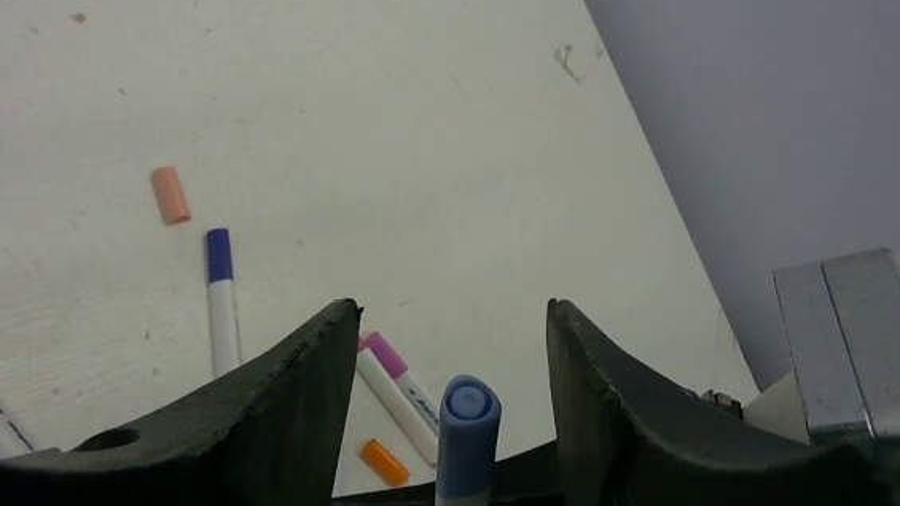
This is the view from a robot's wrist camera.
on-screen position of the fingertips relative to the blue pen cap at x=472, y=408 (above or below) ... above
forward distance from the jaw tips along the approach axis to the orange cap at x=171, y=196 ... 15.0cm
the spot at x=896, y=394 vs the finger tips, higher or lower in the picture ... lower
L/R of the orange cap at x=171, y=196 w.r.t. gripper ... left
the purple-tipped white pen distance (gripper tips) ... 26.0cm
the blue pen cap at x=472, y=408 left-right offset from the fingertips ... right by 0.4cm
